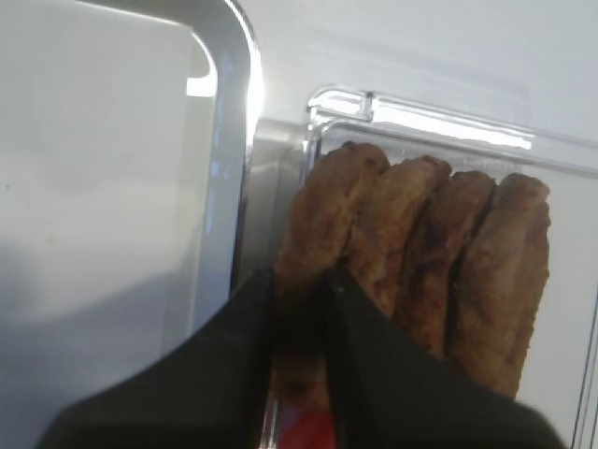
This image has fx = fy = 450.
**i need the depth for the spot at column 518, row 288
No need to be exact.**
roughly 14 centimetres

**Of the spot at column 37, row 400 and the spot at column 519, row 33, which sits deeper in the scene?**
the spot at column 519, row 33

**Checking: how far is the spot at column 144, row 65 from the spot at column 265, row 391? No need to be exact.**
roughly 12 centimetres

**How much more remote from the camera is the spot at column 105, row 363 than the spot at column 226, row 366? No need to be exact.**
roughly 9 centimetres

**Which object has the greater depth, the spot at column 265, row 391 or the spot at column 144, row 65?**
the spot at column 144, row 65

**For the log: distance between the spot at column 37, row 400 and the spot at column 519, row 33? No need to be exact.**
roughly 24 centimetres

